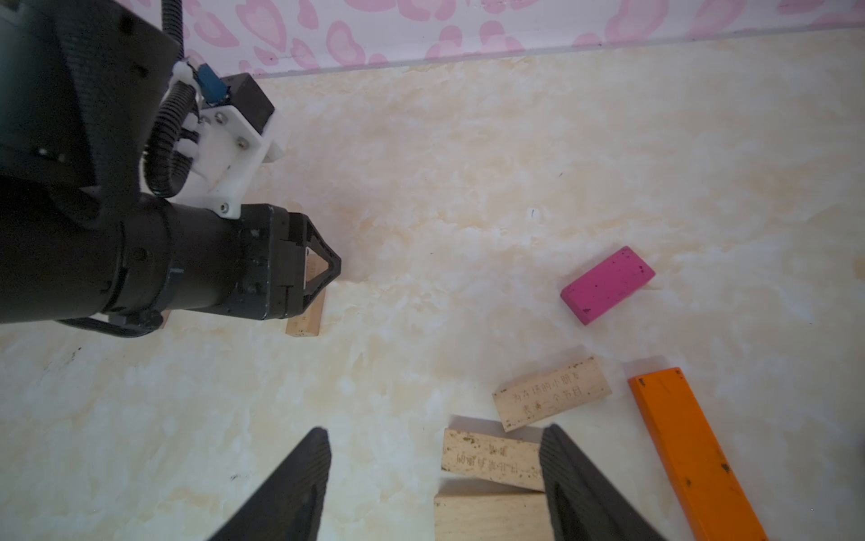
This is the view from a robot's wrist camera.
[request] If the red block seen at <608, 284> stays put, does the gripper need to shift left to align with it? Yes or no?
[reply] No.
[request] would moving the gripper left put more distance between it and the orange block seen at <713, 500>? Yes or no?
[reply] Yes.
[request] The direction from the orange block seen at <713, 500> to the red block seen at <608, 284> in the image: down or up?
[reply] Up.
